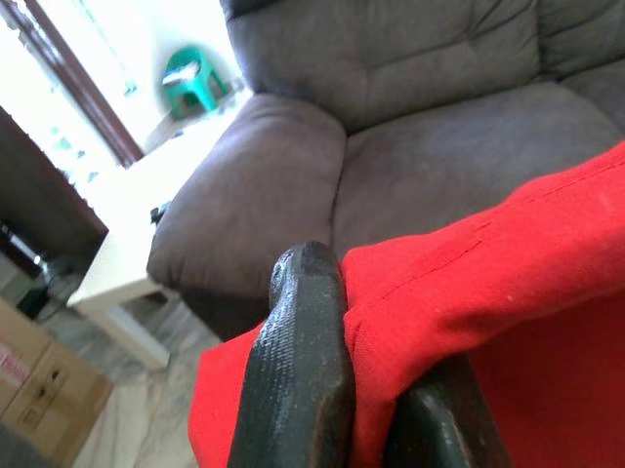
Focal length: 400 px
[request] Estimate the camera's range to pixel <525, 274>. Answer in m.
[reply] 0.053
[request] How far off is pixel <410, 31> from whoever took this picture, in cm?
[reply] 82.8
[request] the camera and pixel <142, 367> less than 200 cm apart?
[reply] Yes
